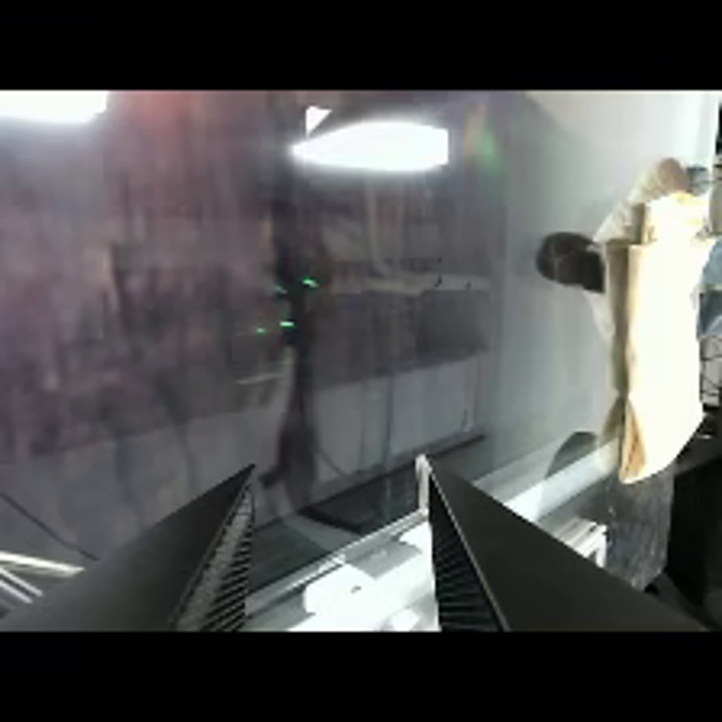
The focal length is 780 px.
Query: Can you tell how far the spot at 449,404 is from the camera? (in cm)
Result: 62.1 centimeters
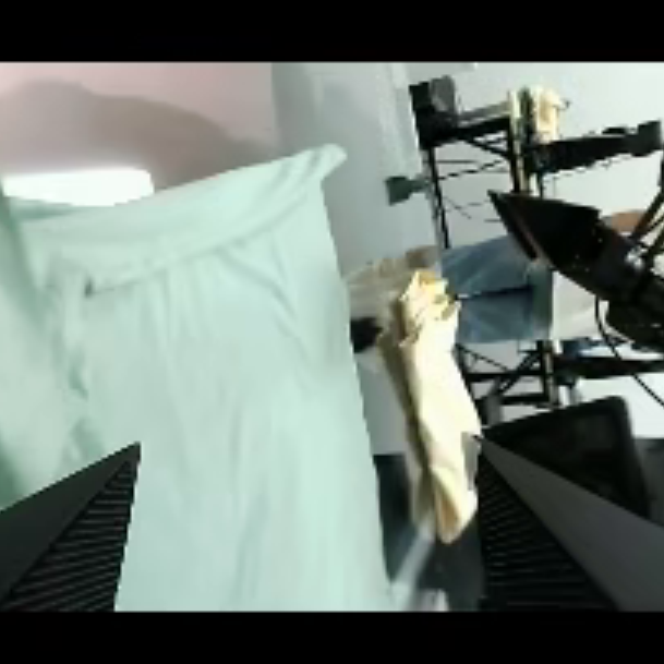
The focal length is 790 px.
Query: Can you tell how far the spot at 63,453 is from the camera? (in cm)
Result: 38.9 centimeters
